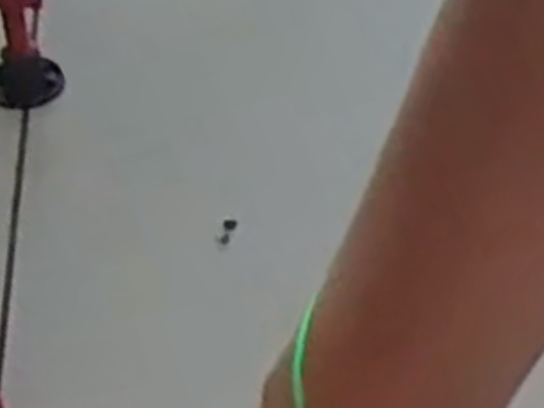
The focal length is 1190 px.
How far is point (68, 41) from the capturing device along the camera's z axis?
75.9 centimetres

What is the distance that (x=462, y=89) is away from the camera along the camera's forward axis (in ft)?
0.84

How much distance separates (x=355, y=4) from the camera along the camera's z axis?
0.82m

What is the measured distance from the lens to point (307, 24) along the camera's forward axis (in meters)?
0.82

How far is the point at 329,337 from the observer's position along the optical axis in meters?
0.26

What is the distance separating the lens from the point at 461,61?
256 millimetres

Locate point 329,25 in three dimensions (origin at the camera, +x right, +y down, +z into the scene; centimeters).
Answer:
(3.9, -12.3, 81.9)

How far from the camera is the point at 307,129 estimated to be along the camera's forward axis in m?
0.52

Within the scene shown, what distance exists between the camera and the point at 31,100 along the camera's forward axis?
509 mm

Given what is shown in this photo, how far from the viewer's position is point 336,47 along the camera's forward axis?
0.83 metres

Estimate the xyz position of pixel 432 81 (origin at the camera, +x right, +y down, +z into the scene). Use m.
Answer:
(0.035, -0.027, 0.258)

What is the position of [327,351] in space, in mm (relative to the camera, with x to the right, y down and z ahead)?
(12, 32, 259)
